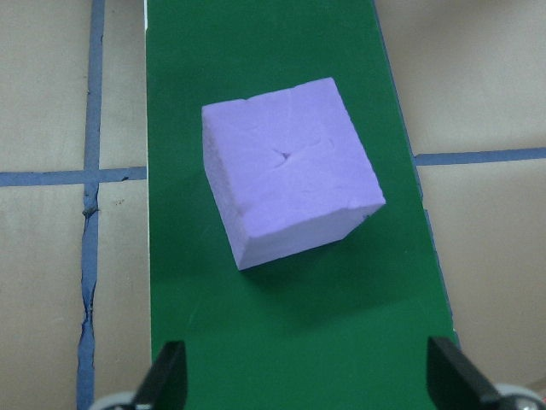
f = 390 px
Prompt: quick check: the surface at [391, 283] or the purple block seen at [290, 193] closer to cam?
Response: the purple block seen at [290, 193]

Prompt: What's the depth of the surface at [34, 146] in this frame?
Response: approximately 0.280 meters

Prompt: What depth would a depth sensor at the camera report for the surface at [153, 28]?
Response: approximately 0.238 meters

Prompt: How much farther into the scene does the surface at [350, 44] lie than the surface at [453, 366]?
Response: approximately 0.128 meters

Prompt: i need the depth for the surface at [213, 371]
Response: approximately 0.181 meters

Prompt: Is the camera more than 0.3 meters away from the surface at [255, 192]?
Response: nope

